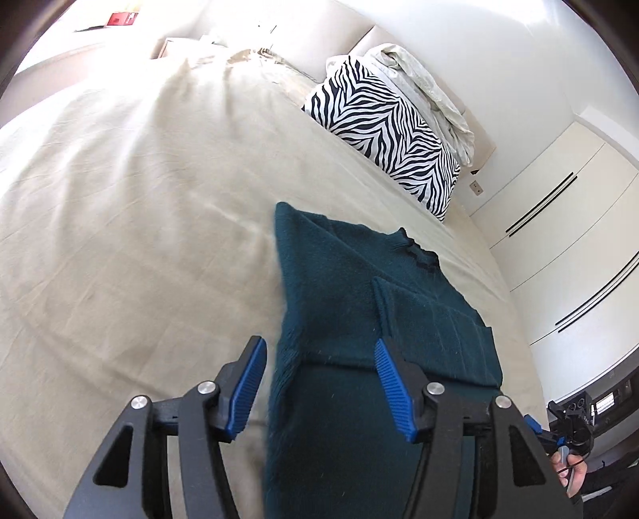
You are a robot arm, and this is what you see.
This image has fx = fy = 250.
Find the bed. Give the pixel, then the depth in inches. (119,199), 5 inches
I want to know how far pixel (298,389) is from the camera. Use inches. Round it. Reply in plain English. The camera is separated from pixel (298,389) by 6 inches.
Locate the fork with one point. I can't find the fork in this picture.
